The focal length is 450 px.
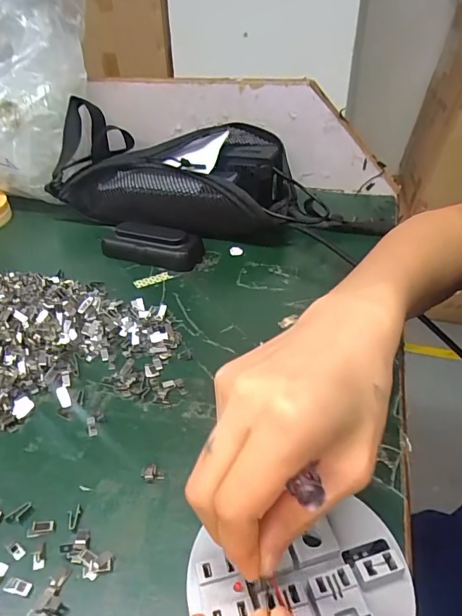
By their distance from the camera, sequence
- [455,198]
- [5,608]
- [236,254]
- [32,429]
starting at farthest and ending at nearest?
[455,198] > [236,254] > [32,429] > [5,608]

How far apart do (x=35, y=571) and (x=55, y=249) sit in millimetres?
373

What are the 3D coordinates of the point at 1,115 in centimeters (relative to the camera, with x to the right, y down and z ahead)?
(-26.2, -22.0, 50.9)

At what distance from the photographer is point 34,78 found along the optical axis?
0.521 m

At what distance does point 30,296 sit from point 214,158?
25.4cm

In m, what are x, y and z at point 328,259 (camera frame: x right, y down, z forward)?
(0.105, -0.052, 0.479)

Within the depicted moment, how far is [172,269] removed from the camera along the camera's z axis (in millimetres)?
454

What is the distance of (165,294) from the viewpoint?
1.388ft

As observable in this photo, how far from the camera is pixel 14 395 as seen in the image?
31.9 centimetres

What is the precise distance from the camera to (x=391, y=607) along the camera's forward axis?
0.200 metres

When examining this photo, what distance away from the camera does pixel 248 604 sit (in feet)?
0.640

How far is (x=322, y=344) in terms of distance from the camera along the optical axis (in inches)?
7.74

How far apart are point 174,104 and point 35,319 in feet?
1.204

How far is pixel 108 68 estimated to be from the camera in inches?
53.87

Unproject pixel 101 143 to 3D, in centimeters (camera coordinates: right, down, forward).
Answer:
(-17.3, -22.0, 59.6)

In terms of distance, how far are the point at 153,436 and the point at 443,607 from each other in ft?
0.737

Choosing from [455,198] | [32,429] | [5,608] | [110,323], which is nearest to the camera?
[5,608]

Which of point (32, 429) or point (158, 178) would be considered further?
point (158, 178)

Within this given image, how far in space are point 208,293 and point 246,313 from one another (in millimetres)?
47

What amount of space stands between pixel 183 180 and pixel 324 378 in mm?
366

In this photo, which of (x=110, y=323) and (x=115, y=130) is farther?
(x=115, y=130)

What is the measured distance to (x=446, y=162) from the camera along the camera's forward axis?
1.237 meters
